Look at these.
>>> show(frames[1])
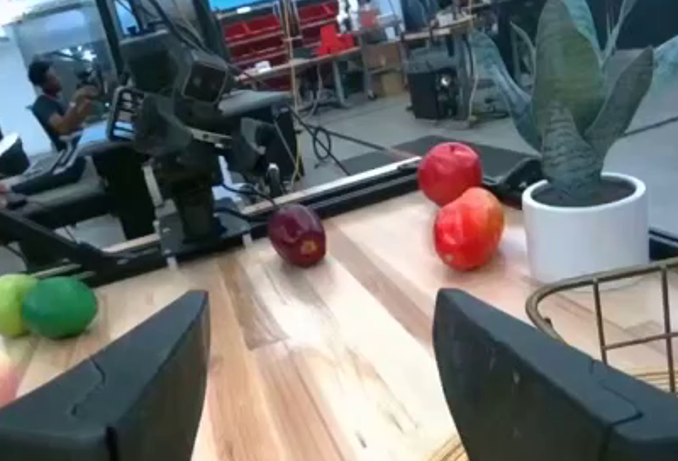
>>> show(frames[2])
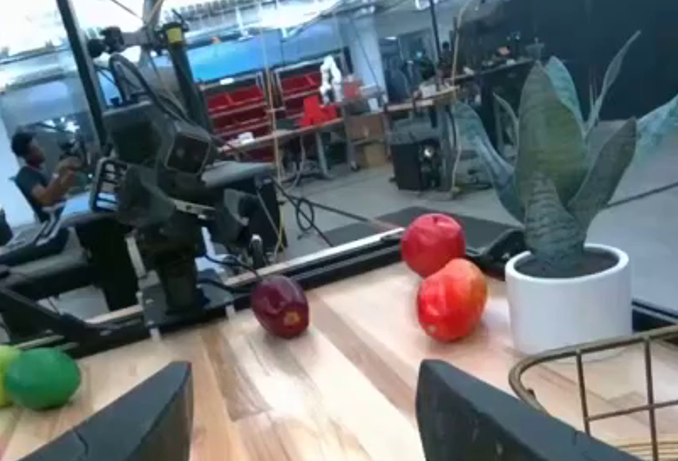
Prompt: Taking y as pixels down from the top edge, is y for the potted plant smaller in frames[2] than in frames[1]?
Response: no

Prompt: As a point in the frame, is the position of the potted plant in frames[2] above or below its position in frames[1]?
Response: below

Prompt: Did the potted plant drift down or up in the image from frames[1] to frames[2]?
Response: down

